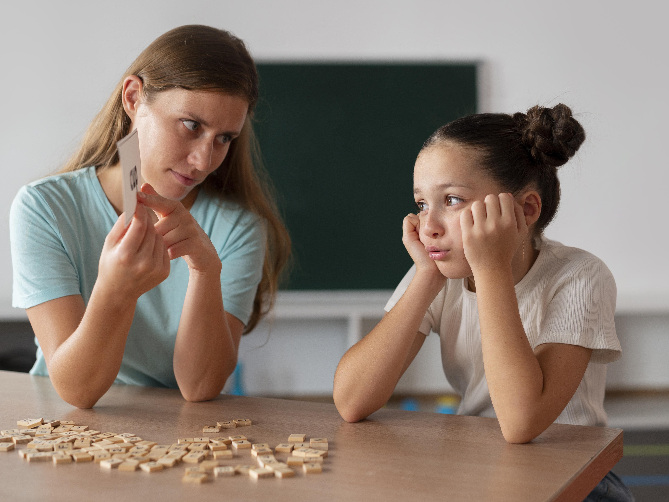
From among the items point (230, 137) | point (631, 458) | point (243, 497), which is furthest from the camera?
point (631, 458)

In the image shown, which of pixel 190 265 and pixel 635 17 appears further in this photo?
pixel 635 17

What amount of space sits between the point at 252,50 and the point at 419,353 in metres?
1.70

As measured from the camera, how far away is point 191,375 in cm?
117

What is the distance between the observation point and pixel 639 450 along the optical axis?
8.76 ft

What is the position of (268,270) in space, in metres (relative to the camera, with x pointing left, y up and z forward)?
(0.18, -0.05, 1.66)

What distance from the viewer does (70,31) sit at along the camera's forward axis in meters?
2.90

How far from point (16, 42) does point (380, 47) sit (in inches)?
69.8

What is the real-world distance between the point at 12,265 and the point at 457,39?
2.44m

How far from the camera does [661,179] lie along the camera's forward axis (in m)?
2.90

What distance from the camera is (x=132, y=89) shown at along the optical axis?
4.40ft

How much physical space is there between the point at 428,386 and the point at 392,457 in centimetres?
221

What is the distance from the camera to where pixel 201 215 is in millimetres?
1514

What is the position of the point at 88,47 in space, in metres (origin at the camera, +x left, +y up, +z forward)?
(1.20, 1.00, 2.91)

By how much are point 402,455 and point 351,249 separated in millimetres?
2135

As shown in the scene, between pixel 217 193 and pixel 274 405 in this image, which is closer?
pixel 274 405

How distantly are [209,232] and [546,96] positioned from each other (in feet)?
6.91

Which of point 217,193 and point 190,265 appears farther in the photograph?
point 217,193

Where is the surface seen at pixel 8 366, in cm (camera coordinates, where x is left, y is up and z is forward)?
(153, -54, 278)

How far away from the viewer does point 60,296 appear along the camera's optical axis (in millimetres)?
1215

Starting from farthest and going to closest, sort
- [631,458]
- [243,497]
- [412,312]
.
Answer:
[631,458] → [412,312] → [243,497]

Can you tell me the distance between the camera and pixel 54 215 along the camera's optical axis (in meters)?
1.33

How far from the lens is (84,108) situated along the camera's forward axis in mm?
2930
